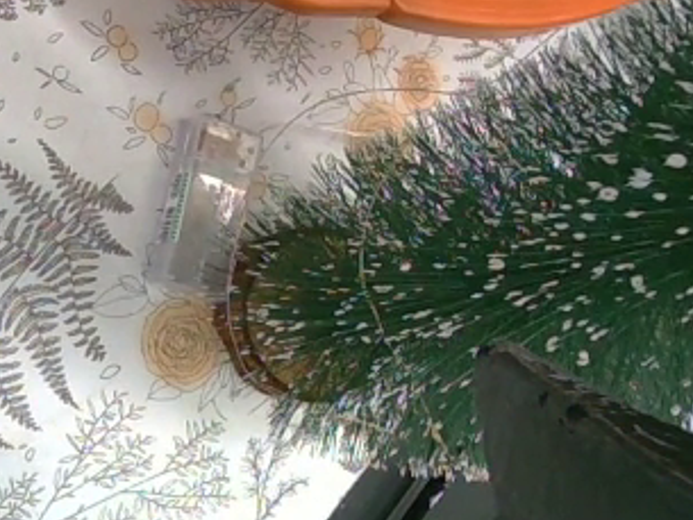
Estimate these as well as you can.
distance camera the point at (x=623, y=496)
About 99 mm
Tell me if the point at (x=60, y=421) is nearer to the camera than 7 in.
No
